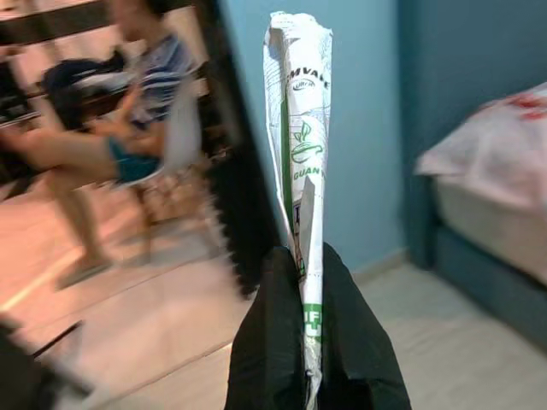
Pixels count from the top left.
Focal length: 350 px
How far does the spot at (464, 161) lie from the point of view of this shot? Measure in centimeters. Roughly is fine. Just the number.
81
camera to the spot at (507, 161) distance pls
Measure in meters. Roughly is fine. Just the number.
0.73
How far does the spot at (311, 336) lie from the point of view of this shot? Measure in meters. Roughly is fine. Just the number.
0.07
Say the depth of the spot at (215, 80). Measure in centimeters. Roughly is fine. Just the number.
87
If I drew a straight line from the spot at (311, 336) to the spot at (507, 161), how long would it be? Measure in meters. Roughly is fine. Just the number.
0.82
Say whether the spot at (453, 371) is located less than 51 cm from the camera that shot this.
no
